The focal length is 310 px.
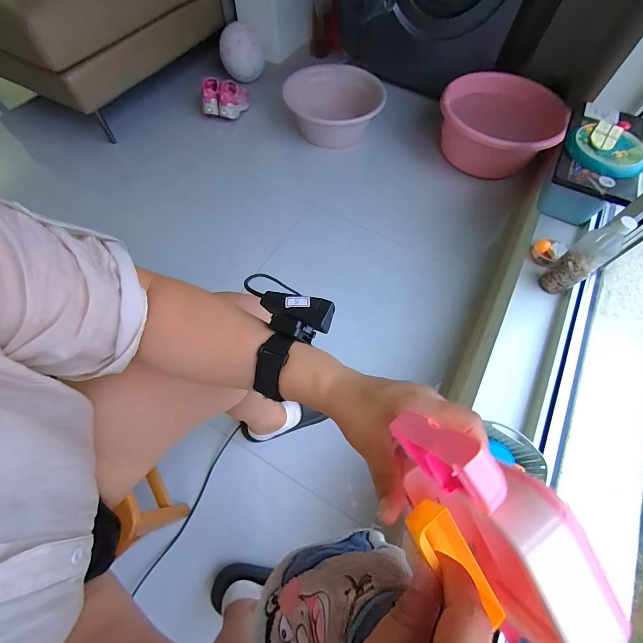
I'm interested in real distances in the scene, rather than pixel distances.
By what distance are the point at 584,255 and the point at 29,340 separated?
3.142 ft

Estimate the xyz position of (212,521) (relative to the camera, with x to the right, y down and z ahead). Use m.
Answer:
(-0.255, 0.470, 0.723)

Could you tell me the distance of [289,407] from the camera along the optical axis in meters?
0.726

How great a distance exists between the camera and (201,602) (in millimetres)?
635

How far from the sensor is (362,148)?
127.5cm

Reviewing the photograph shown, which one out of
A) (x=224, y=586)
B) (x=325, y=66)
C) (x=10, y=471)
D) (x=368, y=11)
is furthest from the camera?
(x=325, y=66)

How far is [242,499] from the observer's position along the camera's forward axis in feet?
2.462

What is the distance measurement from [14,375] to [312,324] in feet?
0.742

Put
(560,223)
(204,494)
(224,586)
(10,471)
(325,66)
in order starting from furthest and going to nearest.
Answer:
(325,66), (560,223), (204,494), (224,586), (10,471)

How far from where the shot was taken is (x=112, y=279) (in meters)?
0.260

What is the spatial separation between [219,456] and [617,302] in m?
1.094

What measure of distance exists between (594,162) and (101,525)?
4.070ft

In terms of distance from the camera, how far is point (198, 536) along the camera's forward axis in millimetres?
705

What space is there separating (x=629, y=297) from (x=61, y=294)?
1.175 metres

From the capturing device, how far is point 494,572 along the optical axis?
0.209 meters

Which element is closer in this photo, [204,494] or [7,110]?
[204,494]

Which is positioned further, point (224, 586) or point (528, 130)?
point (528, 130)

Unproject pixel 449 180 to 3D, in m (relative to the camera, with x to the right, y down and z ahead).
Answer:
(0.535, -0.591, 1.290)

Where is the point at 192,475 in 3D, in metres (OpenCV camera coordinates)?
(-0.317, 0.378, 0.756)

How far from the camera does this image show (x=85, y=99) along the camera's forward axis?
100.7 centimetres

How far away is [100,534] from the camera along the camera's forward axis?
376mm

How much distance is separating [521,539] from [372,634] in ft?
0.320

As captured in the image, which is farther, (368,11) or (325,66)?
(325,66)
